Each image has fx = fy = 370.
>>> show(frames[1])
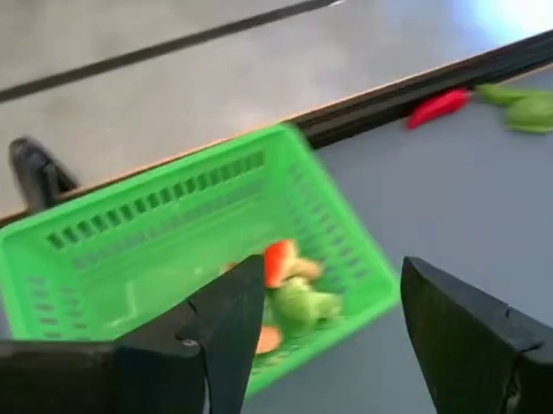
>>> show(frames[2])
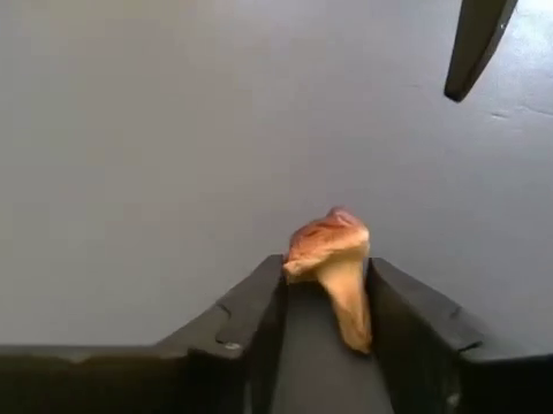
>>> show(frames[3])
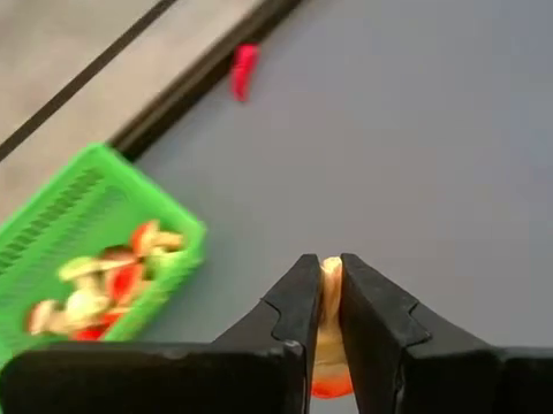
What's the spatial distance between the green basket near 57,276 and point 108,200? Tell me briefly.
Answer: Roughly 69 millimeters.
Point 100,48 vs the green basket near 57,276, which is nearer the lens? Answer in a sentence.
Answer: That's the green basket near 57,276.
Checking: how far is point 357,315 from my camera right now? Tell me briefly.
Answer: Roughly 79 millimeters.
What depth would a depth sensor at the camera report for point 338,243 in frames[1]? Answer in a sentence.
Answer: It's about 199 millimeters away.
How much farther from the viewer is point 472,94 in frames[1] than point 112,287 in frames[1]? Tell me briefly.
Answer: 78 millimeters more distance.
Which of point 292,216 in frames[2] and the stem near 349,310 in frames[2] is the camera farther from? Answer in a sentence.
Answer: It's point 292,216 in frames[2].
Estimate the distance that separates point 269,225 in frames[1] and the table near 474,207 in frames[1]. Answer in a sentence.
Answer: I get 141 millimeters.
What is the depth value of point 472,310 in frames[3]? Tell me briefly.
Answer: Estimated at 232 millimeters.
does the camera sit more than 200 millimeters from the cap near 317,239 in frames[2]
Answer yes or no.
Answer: No
